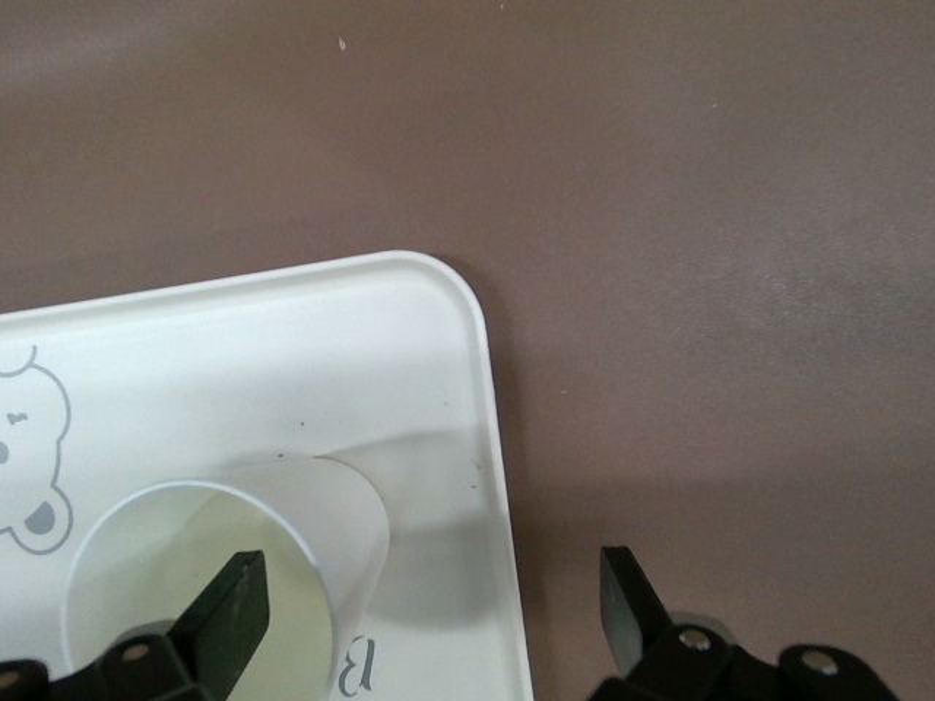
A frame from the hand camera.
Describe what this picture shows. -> A white cup sits on a white tray with a grey cartoon animal drawing, on a brown surface, with two black gripper fingers at the bottom edge.
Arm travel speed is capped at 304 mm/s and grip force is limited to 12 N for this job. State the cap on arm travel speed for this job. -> 304 mm/s
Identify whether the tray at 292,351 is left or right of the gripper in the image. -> left
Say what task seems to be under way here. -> Gripping or placing a cup
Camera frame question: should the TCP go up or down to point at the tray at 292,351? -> up
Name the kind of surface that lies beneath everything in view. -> A smooth brown surface
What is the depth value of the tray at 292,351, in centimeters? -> 22.6 centimetres
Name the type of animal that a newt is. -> An amphibian
